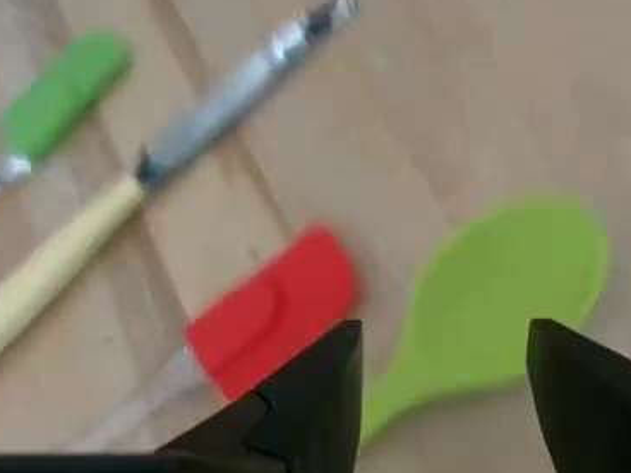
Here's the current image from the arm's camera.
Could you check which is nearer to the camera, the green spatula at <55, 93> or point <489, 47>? Point <489, 47>
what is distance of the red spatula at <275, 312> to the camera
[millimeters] 175 millimeters
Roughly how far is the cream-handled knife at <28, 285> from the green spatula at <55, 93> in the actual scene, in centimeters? 8.6 centimeters
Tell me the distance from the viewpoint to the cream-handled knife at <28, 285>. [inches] 8.6 inches
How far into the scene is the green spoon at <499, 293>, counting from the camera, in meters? 0.145 meters
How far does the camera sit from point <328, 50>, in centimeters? 20.8 centimeters
